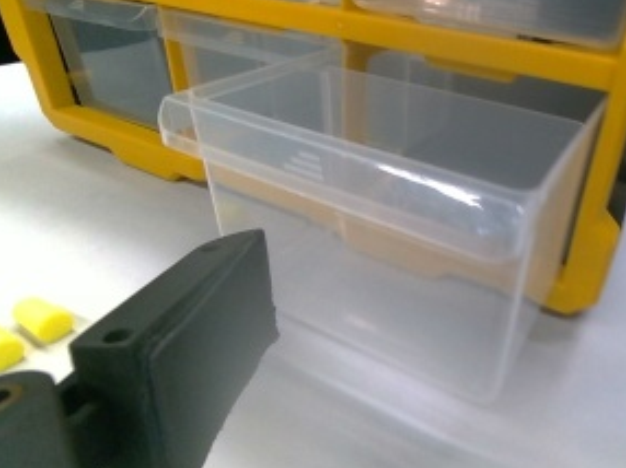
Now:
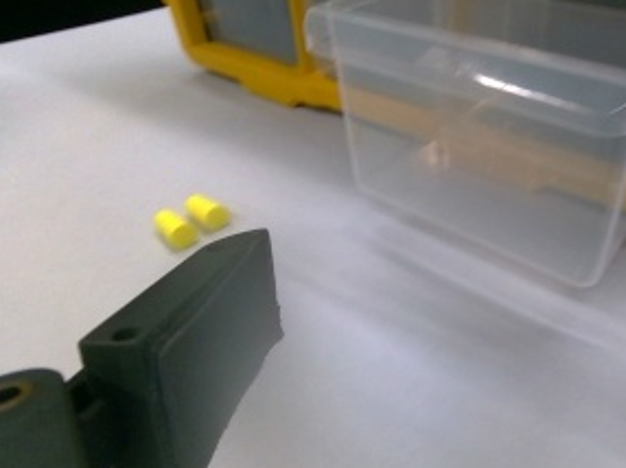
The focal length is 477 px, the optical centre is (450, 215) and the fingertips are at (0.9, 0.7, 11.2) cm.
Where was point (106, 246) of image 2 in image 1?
out of view
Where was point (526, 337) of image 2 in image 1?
[423, 459]
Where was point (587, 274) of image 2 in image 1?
[486, 389]
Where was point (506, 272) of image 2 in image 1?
[403, 376]
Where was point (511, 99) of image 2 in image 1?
[389, 214]
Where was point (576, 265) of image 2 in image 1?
[474, 378]
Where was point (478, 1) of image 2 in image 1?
[373, 83]
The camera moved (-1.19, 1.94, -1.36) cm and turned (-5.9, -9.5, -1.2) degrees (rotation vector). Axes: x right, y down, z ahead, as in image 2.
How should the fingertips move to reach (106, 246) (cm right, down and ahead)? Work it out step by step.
In image 1: out of view, so can't triangulate
Estimated depth ≈ 21.9 cm
Right of the camera ≈ -16.0 cm
Down from the camera ≈ 1.4 cm
From the fingertips = (right, down, depth) − fingertips = (-16.0, 1.4, 21.9) − (0.9, 0.7, 11.2) = (-16.9, 0.7, 10.7) cm
Between the fingers? no
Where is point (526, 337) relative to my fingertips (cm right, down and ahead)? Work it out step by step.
In image 1: (423, 459)
Lens distortion: small
Without the rotation = (423, 459) rotated by (5.9, 9.5, 1.2) degrees = (497, 401)
Parallax in y = 401 − 337 = 64 px
Pixels from centre = 401 − 215 = 186 px
Depth = (focal length × move down − pixels from centre × move ahead) / parallax = (477 × 1.94 − 186 × (-1.36)) / 64 = (925.38 − (-252.96)) / 64 = 1178.34 / 64 = 18.4 cm
Right of the camera = (x − centre x) × depth / focal length = (526 − 450) × 18.4 / 477 = 2.9 cm
Down from the camera = (y − centre y) × depth / focal length = (337 − 215) × 18.4 / 477 = 4.7 cm
From the fingertips = (right, down, depth) − fingertips = (2.9, 4.7, 18.4) − (0.9, 0.7, 11.2) = (2.0, 4.0, 7.2) cm
Between the fingers? no
